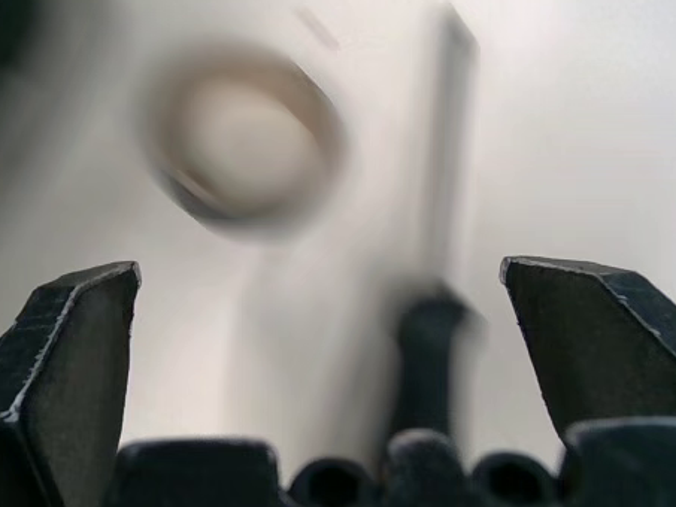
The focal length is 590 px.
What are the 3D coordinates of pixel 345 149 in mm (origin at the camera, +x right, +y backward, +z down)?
(2, -186, -32)

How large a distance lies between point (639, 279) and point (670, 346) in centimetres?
1.4

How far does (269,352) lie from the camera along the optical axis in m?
0.160

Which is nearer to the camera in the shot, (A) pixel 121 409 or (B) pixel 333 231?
(A) pixel 121 409

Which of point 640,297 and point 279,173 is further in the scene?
point 279,173

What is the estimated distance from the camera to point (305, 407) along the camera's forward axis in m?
0.157

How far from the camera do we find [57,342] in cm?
6.6

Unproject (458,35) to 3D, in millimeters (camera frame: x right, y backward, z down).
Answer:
(41, -209, -75)

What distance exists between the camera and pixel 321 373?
16.1 cm

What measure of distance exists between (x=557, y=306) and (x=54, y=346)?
0.232 ft

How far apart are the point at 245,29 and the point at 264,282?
8.7 centimetres

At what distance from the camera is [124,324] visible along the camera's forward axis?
0.097 m

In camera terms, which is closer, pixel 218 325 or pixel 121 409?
pixel 121 409

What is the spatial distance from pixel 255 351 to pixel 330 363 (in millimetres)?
21

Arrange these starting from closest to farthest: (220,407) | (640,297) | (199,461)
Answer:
(199,461), (640,297), (220,407)

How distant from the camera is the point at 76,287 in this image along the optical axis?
0.076 m

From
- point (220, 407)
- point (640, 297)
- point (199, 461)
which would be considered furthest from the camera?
point (220, 407)

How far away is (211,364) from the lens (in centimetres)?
15.5

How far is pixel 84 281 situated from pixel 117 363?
0.059ft

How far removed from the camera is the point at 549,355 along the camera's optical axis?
9.7 centimetres

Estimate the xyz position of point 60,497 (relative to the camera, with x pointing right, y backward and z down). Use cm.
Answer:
(-3.0, -6.2, 2.7)

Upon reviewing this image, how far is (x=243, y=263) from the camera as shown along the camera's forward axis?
0.548 feet

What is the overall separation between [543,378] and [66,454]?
73 millimetres
